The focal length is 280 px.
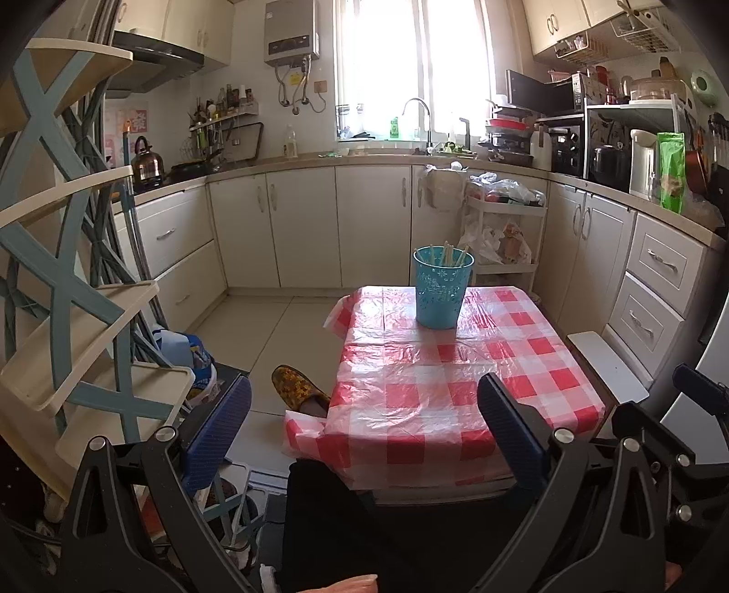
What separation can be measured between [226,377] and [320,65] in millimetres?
1934

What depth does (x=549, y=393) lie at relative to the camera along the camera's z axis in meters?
0.409

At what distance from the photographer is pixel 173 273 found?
1.126 m

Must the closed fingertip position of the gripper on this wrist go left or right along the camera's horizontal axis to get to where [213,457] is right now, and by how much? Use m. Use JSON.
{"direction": "left", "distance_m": 0.049}

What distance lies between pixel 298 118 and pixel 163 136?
39.51 inches

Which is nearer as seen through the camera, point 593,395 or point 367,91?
point 593,395

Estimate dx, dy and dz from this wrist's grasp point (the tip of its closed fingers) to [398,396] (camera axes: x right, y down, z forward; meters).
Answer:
(0.061, 0.132, 0.316)

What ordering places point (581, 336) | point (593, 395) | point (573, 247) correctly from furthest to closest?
1. point (573, 247)
2. point (581, 336)
3. point (593, 395)

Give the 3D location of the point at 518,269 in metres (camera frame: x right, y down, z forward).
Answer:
(0.729, -0.125, 1.167)

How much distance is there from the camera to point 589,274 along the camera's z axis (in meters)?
0.890

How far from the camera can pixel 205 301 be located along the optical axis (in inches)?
55.29

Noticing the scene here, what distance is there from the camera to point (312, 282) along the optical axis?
5.188 feet

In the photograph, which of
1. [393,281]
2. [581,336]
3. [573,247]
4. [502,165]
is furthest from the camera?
[393,281]

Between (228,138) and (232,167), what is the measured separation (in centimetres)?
23.4

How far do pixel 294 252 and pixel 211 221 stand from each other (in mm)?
547

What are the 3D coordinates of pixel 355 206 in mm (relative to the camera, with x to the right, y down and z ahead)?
(-35, -446, 1350)

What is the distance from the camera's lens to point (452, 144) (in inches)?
50.60

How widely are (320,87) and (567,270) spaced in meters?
1.821

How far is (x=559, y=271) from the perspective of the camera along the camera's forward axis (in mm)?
1127

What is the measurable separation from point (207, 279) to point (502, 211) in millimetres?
1532

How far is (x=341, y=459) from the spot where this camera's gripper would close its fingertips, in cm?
32.6

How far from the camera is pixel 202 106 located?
1406mm

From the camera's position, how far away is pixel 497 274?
125.1 centimetres

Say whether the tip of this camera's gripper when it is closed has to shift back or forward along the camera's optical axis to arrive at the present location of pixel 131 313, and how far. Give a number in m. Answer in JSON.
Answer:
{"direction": "forward", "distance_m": 0.117}

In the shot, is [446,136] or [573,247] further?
[446,136]

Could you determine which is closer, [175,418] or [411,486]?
[175,418]

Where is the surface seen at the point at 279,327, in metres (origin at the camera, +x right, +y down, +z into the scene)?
(-0.420, 0.156, 1.381)
